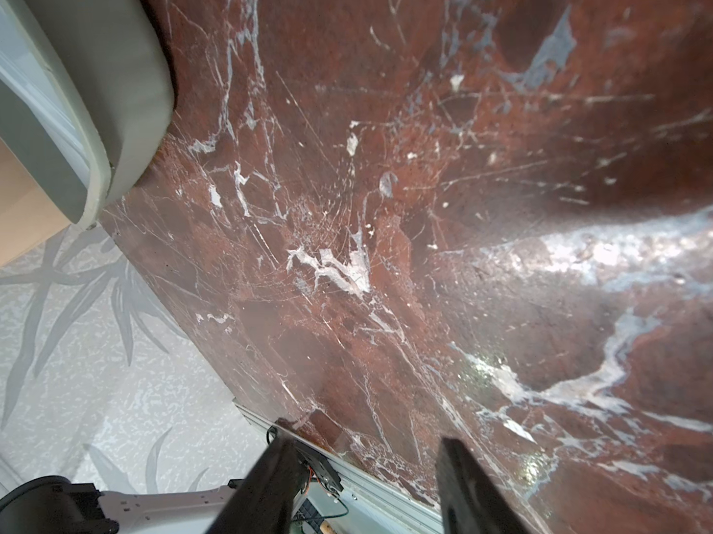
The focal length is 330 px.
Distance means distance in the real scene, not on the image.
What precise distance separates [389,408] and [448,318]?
0.431 feet

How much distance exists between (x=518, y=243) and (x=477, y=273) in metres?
0.022

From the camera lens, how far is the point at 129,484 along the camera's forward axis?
27.54 inches

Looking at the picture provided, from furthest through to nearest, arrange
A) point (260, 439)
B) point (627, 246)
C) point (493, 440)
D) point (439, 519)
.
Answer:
point (260, 439) → point (439, 519) → point (493, 440) → point (627, 246)

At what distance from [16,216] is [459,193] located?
627 mm

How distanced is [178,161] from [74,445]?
2.265ft

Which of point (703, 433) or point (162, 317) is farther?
point (162, 317)

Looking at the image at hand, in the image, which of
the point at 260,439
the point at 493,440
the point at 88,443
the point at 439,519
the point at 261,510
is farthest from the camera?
the point at 260,439

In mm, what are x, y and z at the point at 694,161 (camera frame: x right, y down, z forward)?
(81, -24, 76)

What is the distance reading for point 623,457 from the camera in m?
0.139

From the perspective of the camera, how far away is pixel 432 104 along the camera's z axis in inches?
4.31

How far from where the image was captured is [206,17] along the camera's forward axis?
15.6cm

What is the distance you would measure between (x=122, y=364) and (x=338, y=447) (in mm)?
546

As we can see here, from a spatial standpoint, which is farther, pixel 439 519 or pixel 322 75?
pixel 439 519

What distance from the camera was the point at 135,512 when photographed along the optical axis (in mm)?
367

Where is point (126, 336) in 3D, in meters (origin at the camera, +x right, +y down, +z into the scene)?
(-0.489, 0.137, 0.719)

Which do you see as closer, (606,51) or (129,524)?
(606,51)

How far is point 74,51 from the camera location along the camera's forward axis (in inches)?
5.91

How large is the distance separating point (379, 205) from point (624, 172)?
0.089 meters

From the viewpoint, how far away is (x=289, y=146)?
168 millimetres

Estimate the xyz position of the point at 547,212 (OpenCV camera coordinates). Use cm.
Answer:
(6.2, -1.6, 10.4)

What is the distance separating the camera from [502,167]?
4.18 inches

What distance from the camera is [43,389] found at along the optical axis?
2.090 ft
